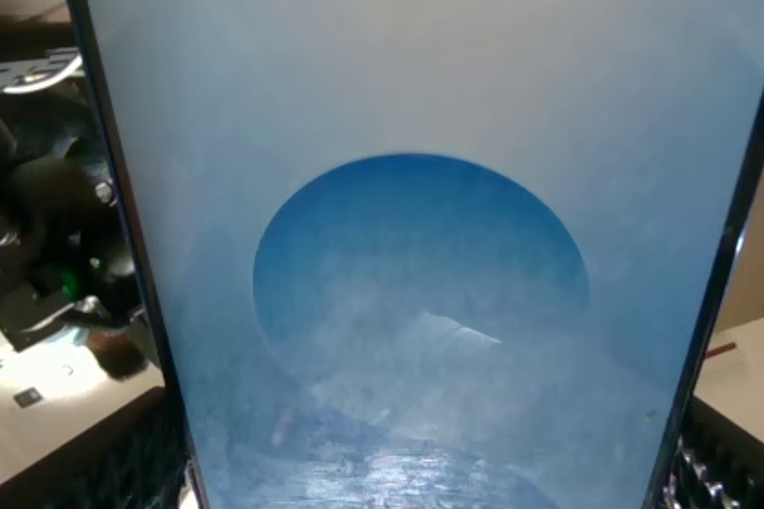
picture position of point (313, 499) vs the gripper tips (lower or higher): Lower.
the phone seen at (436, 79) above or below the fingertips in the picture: Above.
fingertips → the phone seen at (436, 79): 0.056 meters.
